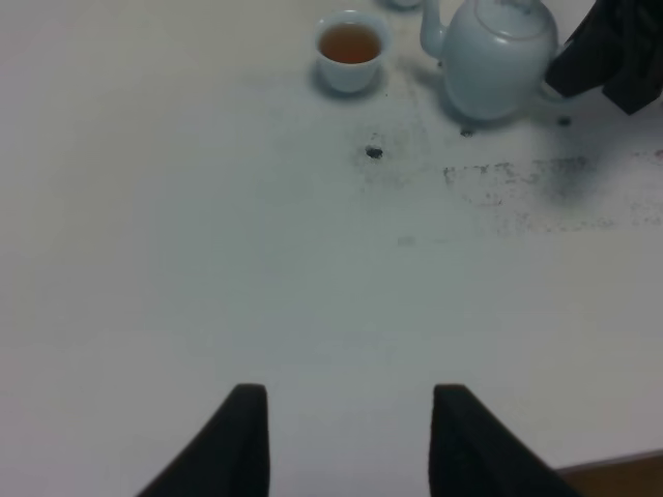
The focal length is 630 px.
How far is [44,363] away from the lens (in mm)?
337

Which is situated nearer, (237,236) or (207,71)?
(237,236)

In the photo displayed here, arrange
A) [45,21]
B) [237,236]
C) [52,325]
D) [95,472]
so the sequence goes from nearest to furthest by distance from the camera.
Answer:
[95,472] < [52,325] < [237,236] < [45,21]

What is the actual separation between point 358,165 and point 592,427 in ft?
0.681

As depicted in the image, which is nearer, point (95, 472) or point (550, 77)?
point (95, 472)

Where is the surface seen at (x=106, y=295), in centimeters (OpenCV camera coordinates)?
(-13.1, 2.5, 35.9)

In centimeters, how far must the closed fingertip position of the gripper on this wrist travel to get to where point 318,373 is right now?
21.3

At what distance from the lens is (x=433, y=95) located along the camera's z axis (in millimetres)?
448

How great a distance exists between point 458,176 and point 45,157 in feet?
0.888

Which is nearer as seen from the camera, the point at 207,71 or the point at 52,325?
the point at 52,325

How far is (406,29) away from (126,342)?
0.311 m

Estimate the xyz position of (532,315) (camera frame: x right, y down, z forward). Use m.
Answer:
(0.110, 0.035, 0.353)

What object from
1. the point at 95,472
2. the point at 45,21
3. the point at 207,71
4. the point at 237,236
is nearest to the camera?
the point at 95,472

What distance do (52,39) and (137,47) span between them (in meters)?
0.066

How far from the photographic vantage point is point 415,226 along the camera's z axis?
387mm

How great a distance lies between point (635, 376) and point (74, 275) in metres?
0.315

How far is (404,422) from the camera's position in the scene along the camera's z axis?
319mm

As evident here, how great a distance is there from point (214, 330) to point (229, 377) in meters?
0.029

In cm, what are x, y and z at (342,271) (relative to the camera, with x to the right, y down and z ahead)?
(0.3, 1.1, 36.8)

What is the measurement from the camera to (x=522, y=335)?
346mm

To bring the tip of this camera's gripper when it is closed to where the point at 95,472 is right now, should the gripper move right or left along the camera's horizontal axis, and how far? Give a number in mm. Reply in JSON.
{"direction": "left", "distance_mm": 120}

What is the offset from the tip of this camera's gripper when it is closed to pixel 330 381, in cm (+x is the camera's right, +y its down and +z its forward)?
(-0.7, 3.8, 20.7)

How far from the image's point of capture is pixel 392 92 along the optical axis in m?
0.449

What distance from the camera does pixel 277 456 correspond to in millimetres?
309

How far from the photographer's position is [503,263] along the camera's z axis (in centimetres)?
37.2

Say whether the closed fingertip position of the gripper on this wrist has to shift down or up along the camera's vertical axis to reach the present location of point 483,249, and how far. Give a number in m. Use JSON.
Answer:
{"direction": "up", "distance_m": 0.032}

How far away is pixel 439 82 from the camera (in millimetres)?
455
